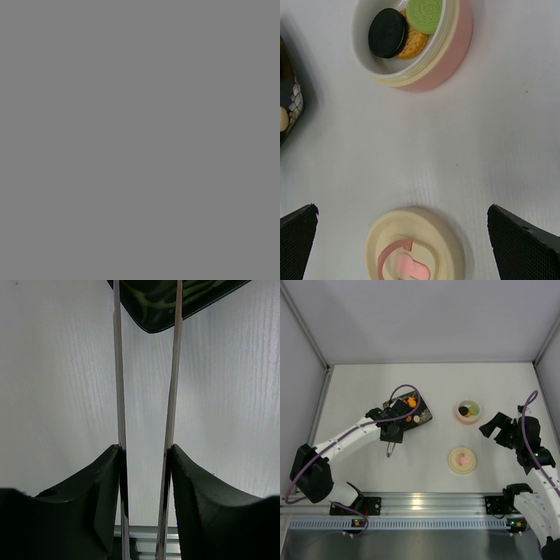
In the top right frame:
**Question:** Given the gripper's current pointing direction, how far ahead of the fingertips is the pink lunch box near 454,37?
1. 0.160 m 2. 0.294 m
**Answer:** 1

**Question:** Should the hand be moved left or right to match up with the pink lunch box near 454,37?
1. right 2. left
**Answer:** 1

